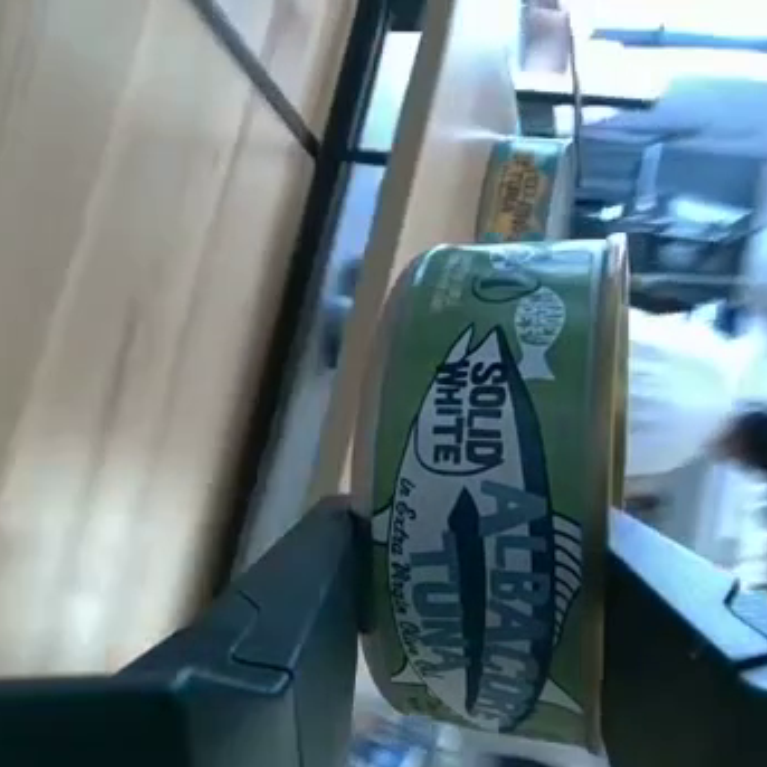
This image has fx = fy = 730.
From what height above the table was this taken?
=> about 22.9 centimeters
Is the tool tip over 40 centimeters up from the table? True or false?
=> false
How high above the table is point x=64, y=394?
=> about 0.0 centimeters
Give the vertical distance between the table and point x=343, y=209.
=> about 2.0 centimeters
